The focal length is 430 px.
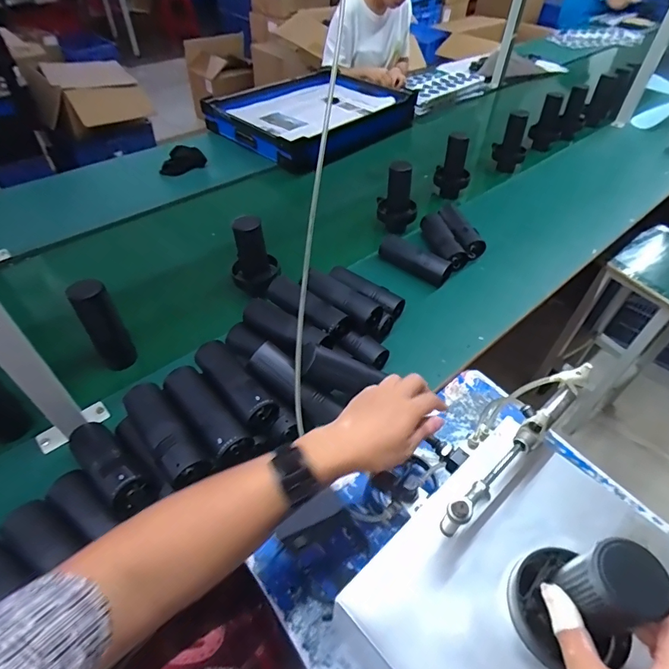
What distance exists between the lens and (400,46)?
1972 millimetres

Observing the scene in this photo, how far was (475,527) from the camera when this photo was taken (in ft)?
1.470

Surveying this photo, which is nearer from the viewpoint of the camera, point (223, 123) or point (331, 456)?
point (331, 456)

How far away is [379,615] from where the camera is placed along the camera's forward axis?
40.3cm

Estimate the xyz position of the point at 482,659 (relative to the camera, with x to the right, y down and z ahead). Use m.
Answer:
(0.130, 0.287, 0.376)

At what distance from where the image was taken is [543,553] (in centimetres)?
42.3

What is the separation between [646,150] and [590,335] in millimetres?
713

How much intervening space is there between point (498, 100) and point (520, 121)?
91.9 cm

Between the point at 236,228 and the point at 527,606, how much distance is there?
0.713 metres

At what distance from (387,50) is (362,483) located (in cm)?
198.9

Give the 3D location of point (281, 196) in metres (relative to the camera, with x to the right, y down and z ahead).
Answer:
(-0.170, -0.442, 1.364)

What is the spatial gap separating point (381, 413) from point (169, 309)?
2.108 ft

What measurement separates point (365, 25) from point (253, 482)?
6.722ft

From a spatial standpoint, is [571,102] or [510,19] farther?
[510,19]

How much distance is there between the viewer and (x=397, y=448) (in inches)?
17.49

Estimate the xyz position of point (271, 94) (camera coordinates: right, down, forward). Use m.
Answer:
(-0.250, -0.949, 1.682)

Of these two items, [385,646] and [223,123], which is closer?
[385,646]

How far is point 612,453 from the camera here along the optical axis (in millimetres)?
1512

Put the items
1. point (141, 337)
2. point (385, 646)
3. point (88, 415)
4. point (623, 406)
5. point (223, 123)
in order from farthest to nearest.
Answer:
point (623, 406) > point (223, 123) > point (141, 337) > point (88, 415) > point (385, 646)

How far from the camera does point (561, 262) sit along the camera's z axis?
0.996m

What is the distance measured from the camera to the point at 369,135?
154.3 centimetres

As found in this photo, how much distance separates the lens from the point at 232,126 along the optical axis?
4.674 ft

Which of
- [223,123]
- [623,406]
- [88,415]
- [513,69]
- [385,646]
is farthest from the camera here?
[513,69]
